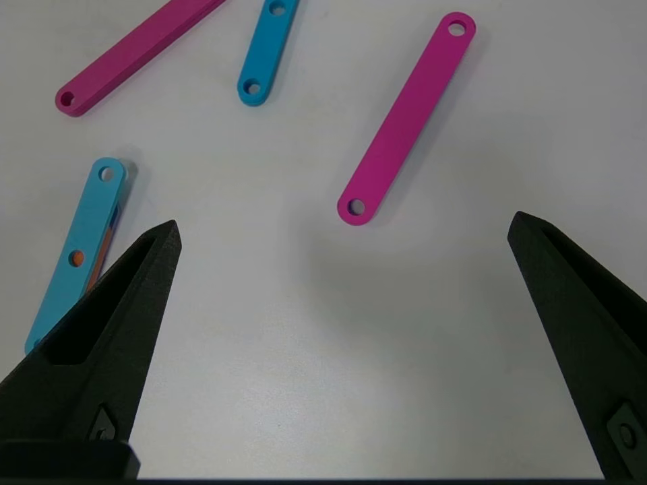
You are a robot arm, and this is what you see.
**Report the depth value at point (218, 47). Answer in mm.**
around 262 mm

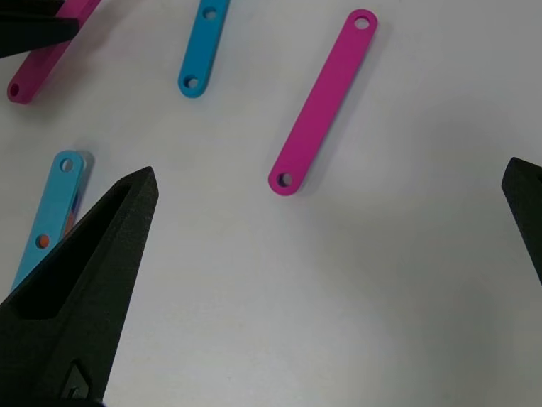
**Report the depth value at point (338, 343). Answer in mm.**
around 265 mm

